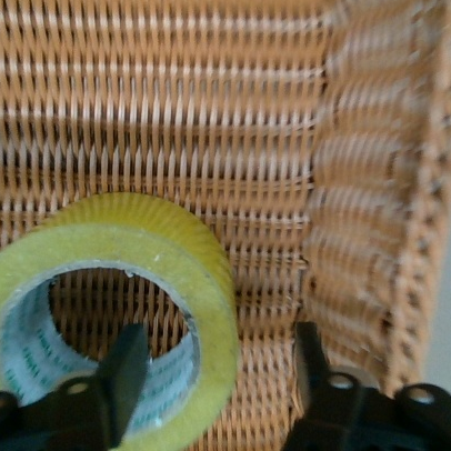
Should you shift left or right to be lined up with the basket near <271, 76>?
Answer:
Right
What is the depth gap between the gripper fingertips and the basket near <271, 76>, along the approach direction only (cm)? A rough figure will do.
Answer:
3 cm
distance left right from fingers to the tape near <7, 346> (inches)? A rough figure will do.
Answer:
3 in to the left
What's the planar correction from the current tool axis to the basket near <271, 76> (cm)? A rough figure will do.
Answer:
2 cm to the right, then 10 cm up
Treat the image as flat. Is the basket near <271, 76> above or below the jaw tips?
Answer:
Above
